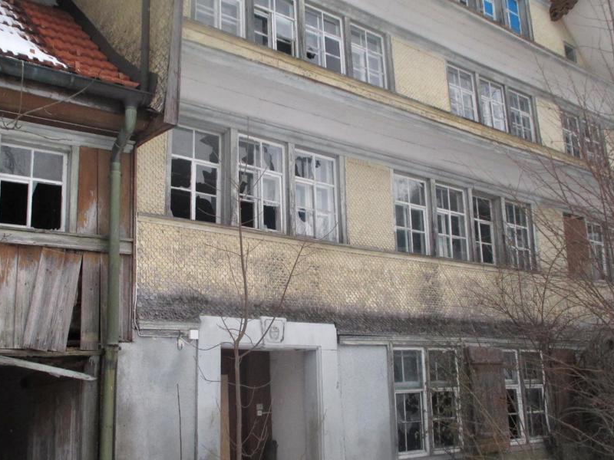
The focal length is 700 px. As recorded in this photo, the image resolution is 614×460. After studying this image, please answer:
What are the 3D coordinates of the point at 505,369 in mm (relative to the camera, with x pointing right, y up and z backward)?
(3455, -2442, -12346)

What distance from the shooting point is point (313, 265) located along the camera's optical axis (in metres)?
10.0

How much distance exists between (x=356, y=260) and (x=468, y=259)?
10.2 ft

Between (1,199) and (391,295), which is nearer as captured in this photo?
(1,199)

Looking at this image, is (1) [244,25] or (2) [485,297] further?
(2) [485,297]

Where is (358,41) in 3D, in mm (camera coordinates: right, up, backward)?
(857, 3187, -11826)

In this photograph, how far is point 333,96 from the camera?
994cm

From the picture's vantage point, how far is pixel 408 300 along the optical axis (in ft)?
36.8

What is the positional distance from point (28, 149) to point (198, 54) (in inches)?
91.1

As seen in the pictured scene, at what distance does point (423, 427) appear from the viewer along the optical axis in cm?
1089

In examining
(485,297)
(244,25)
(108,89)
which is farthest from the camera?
(485,297)

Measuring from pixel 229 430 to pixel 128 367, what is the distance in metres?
2.48

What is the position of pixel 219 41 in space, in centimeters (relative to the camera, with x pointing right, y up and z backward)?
(-113, 244, -900)

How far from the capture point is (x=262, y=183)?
32.7 feet

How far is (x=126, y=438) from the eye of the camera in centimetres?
754

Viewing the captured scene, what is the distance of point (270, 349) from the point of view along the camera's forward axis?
9324mm

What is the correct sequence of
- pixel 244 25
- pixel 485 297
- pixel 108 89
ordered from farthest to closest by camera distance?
1. pixel 485 297
2. pixel 244 25
3. pixel 108 89

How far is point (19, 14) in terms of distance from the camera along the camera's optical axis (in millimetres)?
8526

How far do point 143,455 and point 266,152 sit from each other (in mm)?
4552

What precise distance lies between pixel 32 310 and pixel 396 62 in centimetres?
764

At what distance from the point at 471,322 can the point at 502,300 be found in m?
0.70

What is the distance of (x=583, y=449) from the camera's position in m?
12.8

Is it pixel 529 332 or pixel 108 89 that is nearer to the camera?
pixel 108 89
